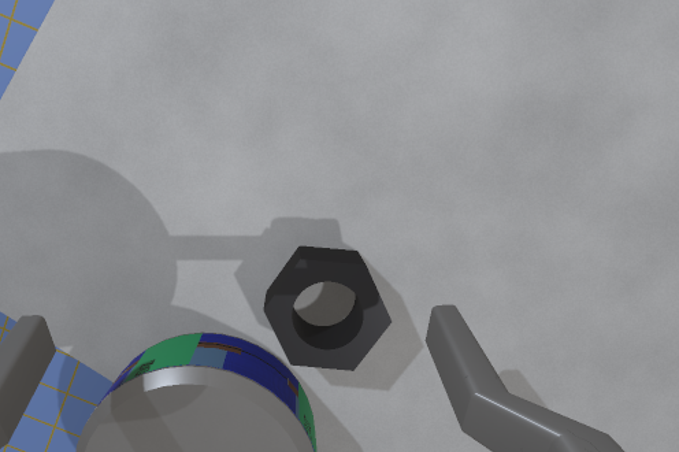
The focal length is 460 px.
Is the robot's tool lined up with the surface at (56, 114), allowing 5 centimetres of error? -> no
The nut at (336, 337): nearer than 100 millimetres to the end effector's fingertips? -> yes
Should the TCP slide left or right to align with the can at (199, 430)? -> Left, as far as I can tell.
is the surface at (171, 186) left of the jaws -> yes
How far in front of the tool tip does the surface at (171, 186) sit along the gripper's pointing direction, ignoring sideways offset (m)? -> About 0.059 metres, forward only.
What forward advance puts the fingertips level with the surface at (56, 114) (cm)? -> Approximately 7.1 centimetres.
